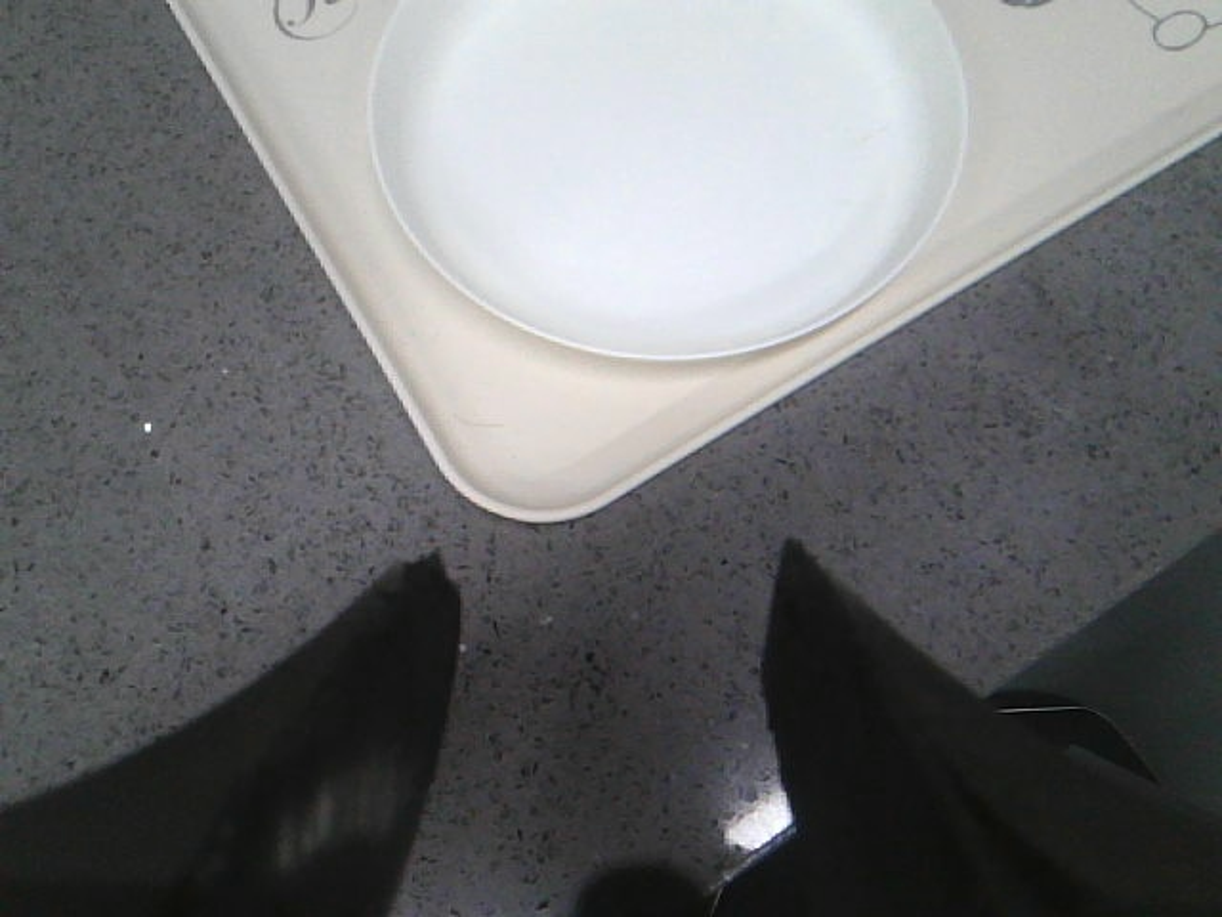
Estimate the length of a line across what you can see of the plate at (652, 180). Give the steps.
True span ~ 17.5 cm
Opposite edges: (380, 179), (955, 179)
Apparent span = 955 - 380 = 575 px
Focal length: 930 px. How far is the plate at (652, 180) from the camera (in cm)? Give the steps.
Depth = focal length * true span / apparent span = 930 * 17.5 / 575 = 28.3 cm
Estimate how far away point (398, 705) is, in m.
0.102
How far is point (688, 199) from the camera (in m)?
0.300
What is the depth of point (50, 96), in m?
0.323
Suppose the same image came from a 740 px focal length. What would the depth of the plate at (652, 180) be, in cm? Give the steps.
Depth = focal length * true span / apparent span = 740 * 17.5 / 575 = 22.5 cm
